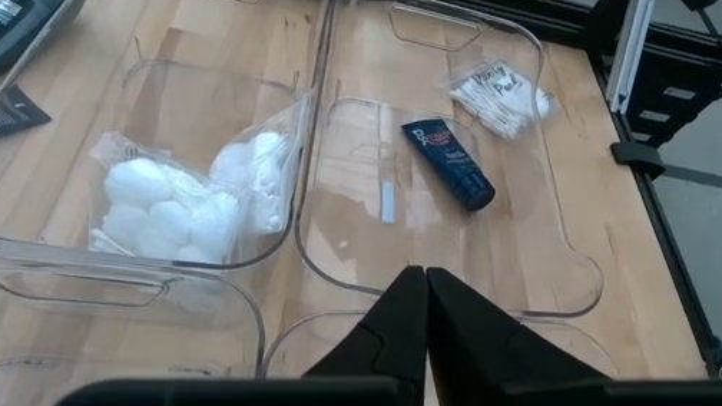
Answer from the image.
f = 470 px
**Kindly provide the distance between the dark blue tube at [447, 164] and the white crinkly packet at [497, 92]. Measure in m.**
0.121m.

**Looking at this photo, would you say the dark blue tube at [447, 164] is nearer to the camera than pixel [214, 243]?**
No.

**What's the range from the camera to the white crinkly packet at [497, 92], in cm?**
45.7cm.

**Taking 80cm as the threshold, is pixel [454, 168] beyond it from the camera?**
No.

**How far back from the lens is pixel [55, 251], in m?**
0.203m.

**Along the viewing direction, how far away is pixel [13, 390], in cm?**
25.6cm.

